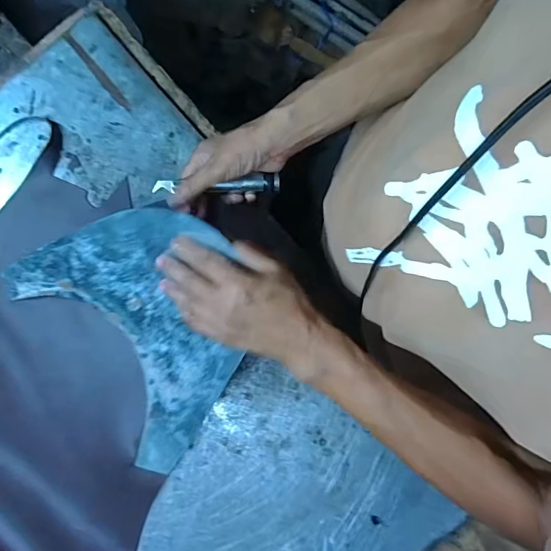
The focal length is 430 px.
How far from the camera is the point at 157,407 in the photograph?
48.9 centimetres

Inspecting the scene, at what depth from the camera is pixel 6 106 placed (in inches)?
20.25

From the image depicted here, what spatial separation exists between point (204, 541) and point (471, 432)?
1.056 feet

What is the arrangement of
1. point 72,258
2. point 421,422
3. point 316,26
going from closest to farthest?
point 421,422 → point 72,258 → point 316,26

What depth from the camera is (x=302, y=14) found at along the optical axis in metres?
1.472

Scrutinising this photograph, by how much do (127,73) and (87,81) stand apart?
54 millimetres

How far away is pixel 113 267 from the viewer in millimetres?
440

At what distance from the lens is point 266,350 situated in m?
0.379

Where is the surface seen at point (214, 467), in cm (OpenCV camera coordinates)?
(-7.3, 21.9, 50.5)

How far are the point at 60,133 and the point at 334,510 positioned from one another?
56.3 cm

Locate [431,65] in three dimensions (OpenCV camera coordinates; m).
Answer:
(0.138, -0.191, 0.387)

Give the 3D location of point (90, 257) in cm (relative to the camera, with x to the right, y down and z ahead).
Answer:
(-20.2, -2.0, 44.4)

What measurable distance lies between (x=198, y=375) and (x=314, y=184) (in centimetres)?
29.4

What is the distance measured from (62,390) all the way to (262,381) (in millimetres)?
239

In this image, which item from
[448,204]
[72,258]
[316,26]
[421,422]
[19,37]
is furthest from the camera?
[316,26]

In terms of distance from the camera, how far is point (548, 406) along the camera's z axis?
0.259m

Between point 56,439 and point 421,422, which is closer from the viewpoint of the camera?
point 421,422

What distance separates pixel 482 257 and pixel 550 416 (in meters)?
0.095

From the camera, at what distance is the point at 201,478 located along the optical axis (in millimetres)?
503

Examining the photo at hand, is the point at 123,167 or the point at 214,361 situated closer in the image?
the point at 214,361

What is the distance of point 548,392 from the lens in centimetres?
25.5

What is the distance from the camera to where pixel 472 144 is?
25.0 cm

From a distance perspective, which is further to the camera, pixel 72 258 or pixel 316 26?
pixel 316 26
